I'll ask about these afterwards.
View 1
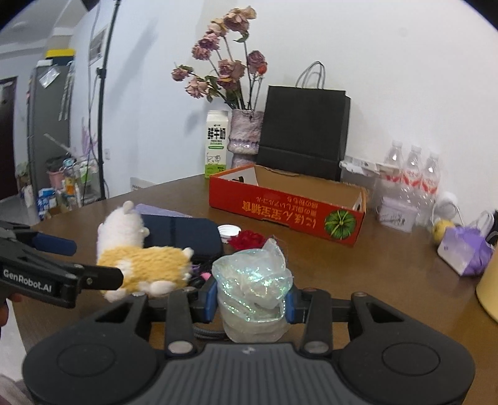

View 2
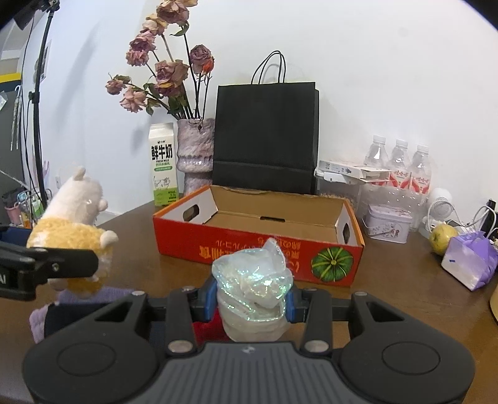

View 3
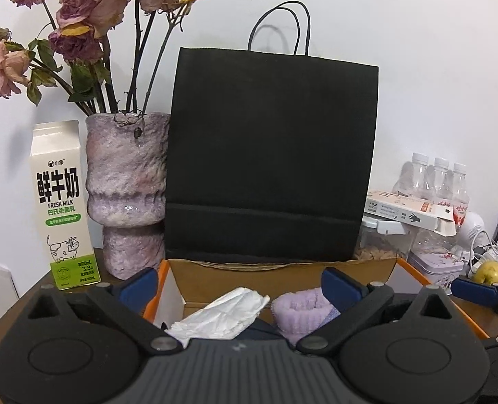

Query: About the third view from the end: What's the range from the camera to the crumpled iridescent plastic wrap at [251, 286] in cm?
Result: roughly 11.3cm
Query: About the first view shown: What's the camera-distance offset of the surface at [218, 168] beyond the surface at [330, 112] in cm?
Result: roughly 21.4cm
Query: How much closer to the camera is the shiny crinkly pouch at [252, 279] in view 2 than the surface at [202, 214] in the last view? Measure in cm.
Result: 19.6cm
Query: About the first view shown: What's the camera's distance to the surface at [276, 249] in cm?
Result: roughly 13.2cm
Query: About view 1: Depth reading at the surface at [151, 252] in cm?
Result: roughly 21.2cm
